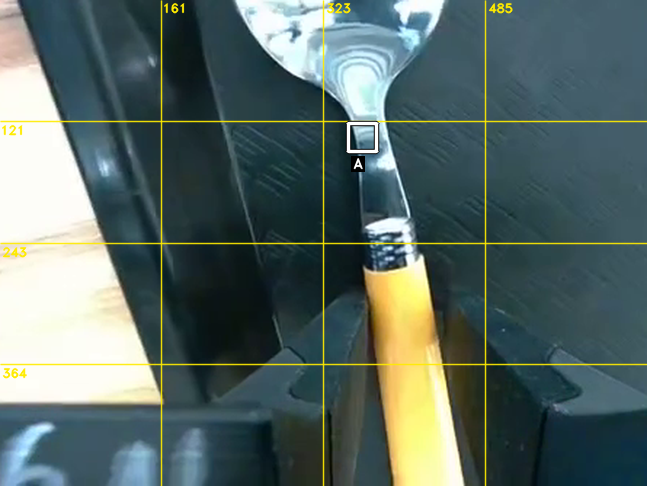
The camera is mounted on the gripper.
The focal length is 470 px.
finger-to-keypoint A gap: 4.1 cm
